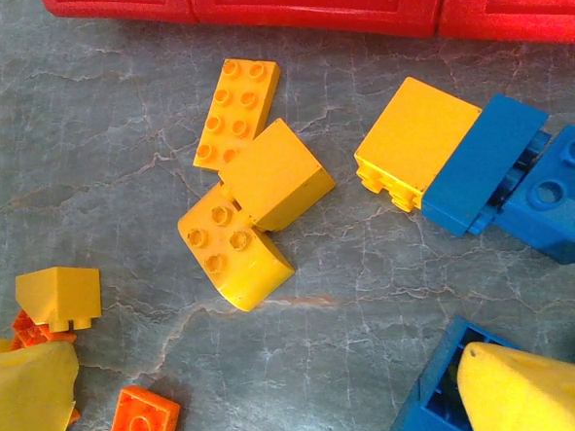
(1) If the robot pushed the orange brick seen at (145,416) sideways toward the yellow brick seen at (424,122), would it push to the left or right, as seen by the camera?
Solution: right
(2) Suppose this photo were printed on window glass so it reads correctly from indoors. Seen from indoors, is the yellow brick seen at (424,122) to the right or left of the orange brick seen at (145,416)?
Solution: right
(3) Which is nearer to bumping into the top border of the picture: the orange brick seen at (145,416) or the yellow brick seen at (424,122)?
Solution: the yellow brick
